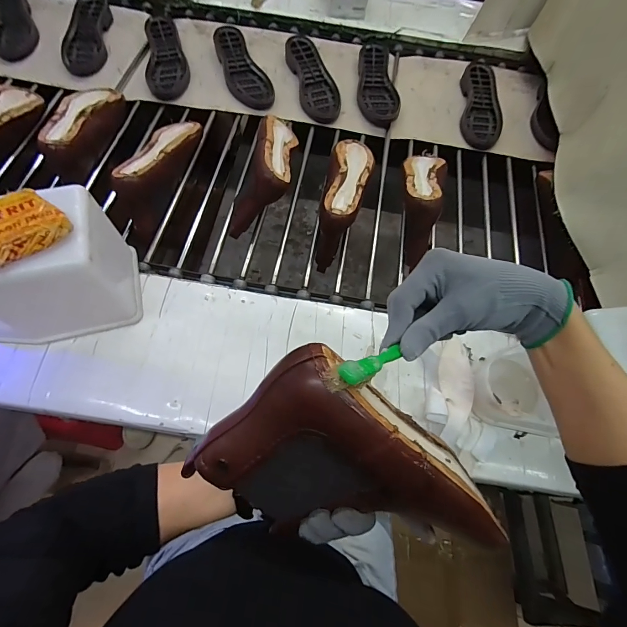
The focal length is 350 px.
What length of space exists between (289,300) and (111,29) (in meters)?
0.930

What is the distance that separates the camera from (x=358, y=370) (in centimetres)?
22.3

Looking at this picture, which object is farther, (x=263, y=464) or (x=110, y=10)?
(x=110, y=10)

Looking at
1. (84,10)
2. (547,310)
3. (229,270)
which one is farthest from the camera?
(84,10)

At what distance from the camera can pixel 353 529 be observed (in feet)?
0.891

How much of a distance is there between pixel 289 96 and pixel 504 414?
2.716ft

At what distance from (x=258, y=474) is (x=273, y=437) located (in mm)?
34

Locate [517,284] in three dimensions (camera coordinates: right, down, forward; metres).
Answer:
(0.147, -0.021, 0.250)

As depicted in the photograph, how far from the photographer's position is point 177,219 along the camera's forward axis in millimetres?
688

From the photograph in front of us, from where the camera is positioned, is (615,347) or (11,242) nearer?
(11,242)

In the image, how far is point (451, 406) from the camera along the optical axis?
50.4cm

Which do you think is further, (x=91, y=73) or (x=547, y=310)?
(x=91, y=73)

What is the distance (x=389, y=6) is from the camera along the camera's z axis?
1.006m

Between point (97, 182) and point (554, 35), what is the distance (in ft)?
3.667

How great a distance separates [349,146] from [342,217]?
21.4 cm

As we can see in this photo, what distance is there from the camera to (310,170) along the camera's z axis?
88.9cm

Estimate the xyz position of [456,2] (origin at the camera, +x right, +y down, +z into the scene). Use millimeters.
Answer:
(422, -921, 1029)

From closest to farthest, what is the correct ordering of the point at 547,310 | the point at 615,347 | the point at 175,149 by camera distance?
the point at 547,310 < the point at 615,347 < the point at 175,149

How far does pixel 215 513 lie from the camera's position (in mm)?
317

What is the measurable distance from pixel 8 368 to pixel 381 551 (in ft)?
1.977

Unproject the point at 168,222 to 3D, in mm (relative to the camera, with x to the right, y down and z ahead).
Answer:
(-284, -178, 680)

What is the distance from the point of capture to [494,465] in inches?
19.55

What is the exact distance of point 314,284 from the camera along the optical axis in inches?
32.08
